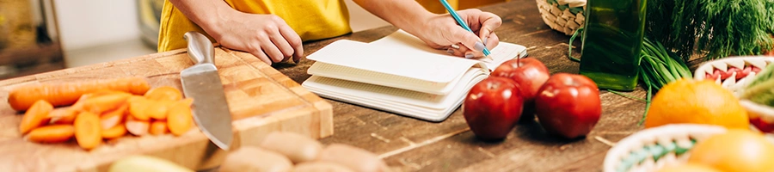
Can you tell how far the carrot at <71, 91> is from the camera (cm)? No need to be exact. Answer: 96
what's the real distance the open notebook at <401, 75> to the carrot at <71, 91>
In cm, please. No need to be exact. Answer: 33
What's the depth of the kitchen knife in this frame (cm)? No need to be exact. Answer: 96
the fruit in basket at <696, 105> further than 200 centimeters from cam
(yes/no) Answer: no
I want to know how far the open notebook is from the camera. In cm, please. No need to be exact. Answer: 100
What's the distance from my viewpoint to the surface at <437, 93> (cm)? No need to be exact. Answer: 99
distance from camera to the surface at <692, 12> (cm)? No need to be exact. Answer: 111
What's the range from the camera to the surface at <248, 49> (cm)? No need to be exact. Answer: 114
